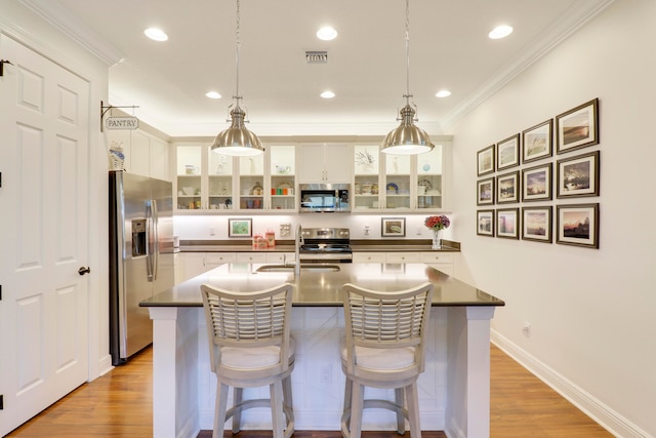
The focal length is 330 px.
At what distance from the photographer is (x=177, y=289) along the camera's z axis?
1.98 m

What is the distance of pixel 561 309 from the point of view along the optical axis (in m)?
2.56

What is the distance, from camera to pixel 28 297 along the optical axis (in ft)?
7.17

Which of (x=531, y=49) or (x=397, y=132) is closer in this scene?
(x=397, y=132)

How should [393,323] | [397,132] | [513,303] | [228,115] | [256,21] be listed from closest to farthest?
[393,323] → [397,132] → [256,21] → [513,303] → [228,115]

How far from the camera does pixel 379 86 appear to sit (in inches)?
143

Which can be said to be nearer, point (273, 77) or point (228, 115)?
point (273, 77)

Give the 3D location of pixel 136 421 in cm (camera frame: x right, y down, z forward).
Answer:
(-126, 133, 221)

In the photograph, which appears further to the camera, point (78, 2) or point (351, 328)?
point (78, 2)

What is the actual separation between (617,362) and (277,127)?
450cm

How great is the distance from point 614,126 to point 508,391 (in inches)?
78.8

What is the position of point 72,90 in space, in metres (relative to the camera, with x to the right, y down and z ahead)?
(-1.96, -0.98, 2.56)

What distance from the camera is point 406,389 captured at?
1724 mm

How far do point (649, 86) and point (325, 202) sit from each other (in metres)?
3.53

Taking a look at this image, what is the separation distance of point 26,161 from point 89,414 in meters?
1.75

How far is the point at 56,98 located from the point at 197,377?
2204 millimetres

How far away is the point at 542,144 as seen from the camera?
2.75 m

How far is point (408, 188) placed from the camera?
4.89 meters

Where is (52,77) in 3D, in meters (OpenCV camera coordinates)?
(-1.96, -1.01, 2.38)

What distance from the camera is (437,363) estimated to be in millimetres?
2105

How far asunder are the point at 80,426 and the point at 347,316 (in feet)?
6.51

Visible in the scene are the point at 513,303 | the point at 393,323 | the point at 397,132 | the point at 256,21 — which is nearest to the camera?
the point at 393,323

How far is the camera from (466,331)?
1822mm
